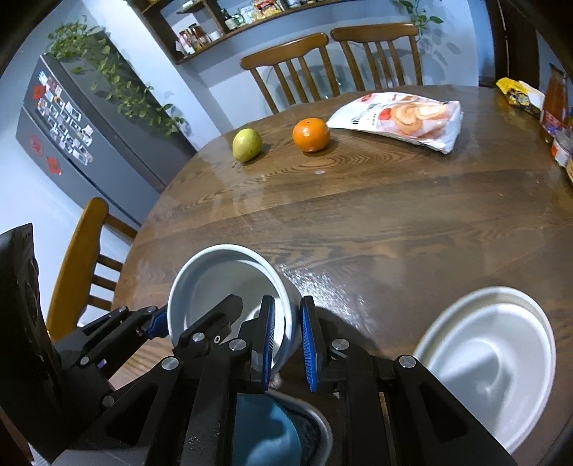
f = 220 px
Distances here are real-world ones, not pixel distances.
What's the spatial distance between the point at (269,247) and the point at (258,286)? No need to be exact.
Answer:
0.13 m
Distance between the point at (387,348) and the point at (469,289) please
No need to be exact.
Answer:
0.10 m
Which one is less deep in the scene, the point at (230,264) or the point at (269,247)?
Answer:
the point at (230,264)
